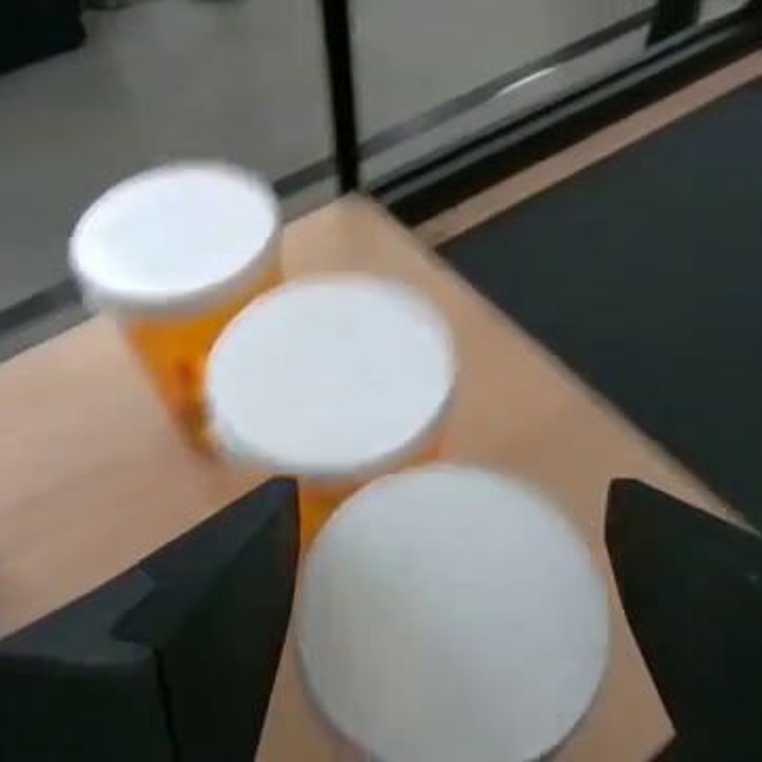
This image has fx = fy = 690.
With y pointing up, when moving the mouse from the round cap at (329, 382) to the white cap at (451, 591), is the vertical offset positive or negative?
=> negative
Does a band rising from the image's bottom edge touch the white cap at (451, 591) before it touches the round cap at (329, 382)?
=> yes
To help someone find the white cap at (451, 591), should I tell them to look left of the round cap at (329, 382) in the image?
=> no
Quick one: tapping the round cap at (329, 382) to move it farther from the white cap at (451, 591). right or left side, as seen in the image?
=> right
